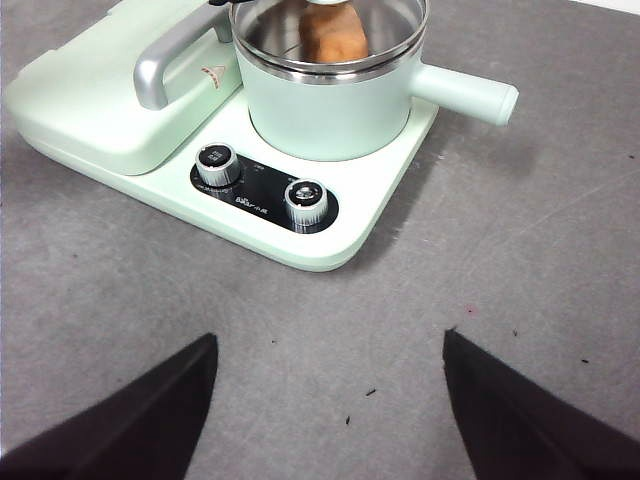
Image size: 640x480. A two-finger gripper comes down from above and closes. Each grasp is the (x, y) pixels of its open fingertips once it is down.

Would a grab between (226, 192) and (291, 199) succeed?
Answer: No

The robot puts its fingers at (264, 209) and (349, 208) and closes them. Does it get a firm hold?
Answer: Yes

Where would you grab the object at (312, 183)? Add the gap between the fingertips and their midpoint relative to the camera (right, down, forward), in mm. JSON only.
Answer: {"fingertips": [[273, 209], [341, 205]], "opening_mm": 54, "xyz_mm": [-17, -25, 359]}

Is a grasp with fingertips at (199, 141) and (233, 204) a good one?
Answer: Yes

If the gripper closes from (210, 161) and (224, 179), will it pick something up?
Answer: No

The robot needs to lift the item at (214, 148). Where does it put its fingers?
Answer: [[199, 143], [238, 199]]

